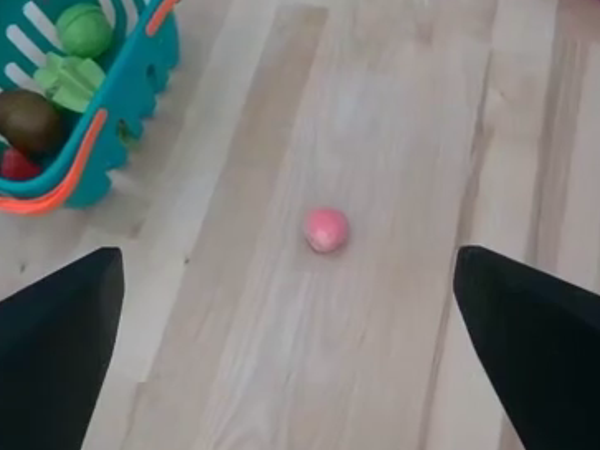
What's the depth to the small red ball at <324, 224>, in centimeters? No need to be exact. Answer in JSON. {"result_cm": 38}
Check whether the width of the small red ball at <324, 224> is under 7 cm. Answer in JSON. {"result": true}
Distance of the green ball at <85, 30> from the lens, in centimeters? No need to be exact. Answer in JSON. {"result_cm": 47}
